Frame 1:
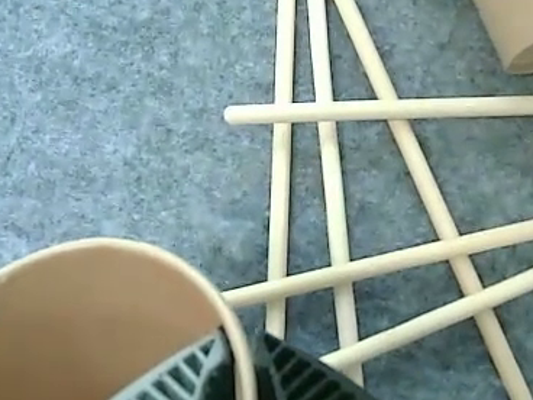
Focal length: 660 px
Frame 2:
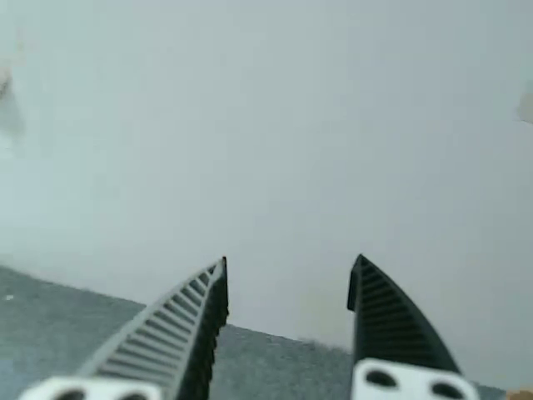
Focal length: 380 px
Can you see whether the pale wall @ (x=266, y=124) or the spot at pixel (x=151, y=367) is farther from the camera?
the pale wall @ (x=266, y=124)
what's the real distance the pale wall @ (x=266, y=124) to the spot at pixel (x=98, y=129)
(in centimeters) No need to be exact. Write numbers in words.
eighteen centimetres
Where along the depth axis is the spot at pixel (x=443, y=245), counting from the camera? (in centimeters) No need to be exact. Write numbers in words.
forty-one centimetres
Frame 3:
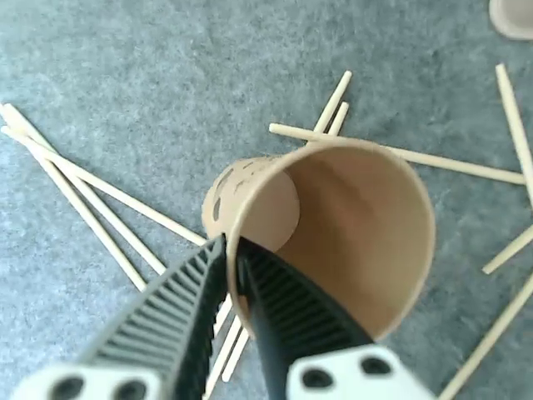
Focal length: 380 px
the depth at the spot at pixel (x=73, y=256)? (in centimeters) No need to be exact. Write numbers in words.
twenty-four centimetres
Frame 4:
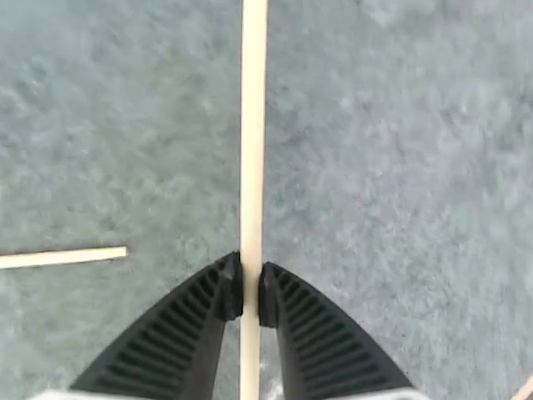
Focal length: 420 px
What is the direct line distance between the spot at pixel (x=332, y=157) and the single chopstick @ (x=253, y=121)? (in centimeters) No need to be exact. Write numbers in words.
nine centimetres
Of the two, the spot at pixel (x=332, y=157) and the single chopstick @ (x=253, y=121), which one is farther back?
the spot at pixel (x=332, y=157)
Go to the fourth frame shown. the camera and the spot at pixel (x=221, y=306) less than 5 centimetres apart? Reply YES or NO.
NO
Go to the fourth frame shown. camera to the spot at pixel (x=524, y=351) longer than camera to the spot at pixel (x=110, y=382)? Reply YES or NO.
YES
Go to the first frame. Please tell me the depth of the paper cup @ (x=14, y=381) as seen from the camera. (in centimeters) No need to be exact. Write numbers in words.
fourteen centimetres
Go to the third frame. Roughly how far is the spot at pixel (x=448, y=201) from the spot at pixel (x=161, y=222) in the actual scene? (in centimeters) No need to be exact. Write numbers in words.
seventeen centimetres
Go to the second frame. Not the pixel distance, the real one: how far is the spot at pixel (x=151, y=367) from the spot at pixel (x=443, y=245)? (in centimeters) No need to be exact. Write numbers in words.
forty centimetres
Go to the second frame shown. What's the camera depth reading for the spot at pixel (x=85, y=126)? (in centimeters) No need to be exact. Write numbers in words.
forty centimetres
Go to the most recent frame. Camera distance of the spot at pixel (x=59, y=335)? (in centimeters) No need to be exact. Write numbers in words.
twenty centimetres
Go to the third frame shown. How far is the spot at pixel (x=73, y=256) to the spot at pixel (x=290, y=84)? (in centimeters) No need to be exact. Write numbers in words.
seventeen centimetres
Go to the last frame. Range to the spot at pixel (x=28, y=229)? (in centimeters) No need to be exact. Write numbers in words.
twenty centimetres
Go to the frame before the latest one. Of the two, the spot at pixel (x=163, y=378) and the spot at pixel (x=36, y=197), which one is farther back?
the spot at pixel (x=36, y=197)
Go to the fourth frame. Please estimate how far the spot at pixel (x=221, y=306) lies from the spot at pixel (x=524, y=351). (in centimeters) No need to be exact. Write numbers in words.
eighteen centimetres
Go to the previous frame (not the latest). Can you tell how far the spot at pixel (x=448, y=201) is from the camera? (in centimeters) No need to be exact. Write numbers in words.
twenty-two centimetres
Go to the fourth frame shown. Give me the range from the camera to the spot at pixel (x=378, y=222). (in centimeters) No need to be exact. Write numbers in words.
twenty-one centimetres
